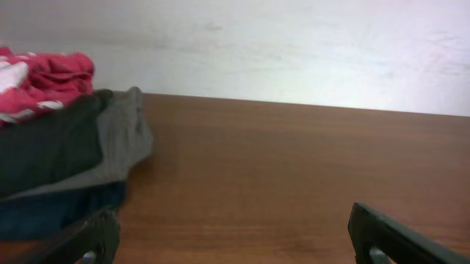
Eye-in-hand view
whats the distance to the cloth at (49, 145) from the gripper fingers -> 22.4 centimetres
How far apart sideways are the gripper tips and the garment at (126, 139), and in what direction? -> Left 14.1 centimetres
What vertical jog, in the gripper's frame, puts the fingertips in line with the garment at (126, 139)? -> Down 7.1 centimetres
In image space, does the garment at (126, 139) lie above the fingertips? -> Yes
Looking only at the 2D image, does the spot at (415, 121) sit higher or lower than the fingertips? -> Higher
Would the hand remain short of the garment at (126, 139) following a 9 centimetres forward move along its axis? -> Yes
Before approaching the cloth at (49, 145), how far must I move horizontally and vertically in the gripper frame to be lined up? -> Left 17.9 centimetres, then down 4.0 centimetres
